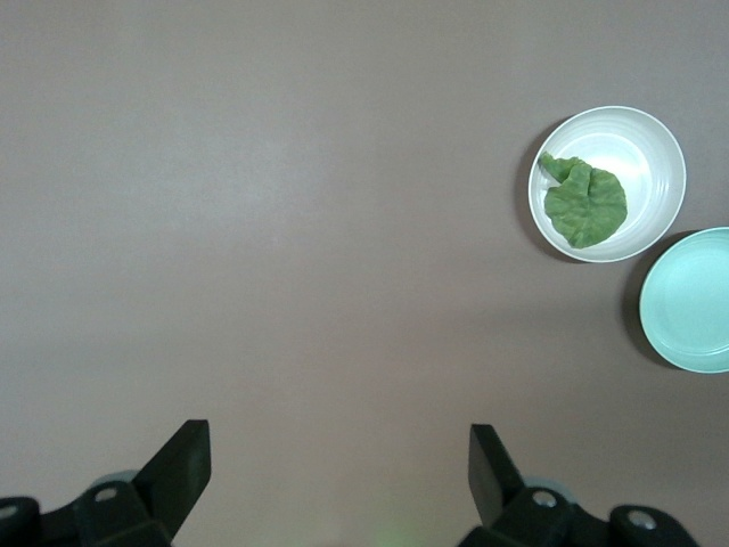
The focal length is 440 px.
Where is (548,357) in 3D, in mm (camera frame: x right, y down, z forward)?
(257, 113, 628)

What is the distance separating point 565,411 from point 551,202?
304mm

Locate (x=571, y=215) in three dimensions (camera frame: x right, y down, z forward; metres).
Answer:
(0.270, -0.083, 0.584)

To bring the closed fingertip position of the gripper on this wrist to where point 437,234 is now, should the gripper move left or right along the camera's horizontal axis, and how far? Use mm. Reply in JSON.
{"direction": "right", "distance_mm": 106}

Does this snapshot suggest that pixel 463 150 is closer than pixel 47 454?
Yes

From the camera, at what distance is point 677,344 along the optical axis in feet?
1.984

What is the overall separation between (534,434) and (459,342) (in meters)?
0.181

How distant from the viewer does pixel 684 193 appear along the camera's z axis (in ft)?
1.839

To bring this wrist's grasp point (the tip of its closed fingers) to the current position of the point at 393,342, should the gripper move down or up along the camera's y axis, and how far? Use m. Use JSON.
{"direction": "down", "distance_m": 0.030}

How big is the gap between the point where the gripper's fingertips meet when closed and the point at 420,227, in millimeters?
470

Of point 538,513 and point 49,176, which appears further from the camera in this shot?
point 49,176

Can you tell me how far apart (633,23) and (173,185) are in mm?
641

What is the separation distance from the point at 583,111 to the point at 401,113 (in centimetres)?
23.8

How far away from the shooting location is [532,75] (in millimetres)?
569

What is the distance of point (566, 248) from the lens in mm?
585

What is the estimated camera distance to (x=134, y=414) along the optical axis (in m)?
0.675

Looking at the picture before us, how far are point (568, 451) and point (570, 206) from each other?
14.13 inches

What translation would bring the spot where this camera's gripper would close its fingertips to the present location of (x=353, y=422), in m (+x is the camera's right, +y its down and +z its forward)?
(-0.011, 0.152, 0.494)

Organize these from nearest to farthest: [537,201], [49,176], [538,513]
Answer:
[538,513]
[537,201]
[49,176]

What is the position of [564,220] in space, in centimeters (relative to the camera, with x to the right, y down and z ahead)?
(26.2, -7.7, 58.7)

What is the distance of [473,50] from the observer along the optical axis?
56.8 centimetres

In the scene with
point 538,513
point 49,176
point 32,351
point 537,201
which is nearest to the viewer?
point 538,513

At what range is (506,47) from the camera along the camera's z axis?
1.855ft

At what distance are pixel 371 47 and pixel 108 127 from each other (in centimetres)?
37.7

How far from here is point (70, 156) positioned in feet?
2.021

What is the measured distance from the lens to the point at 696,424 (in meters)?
0.632
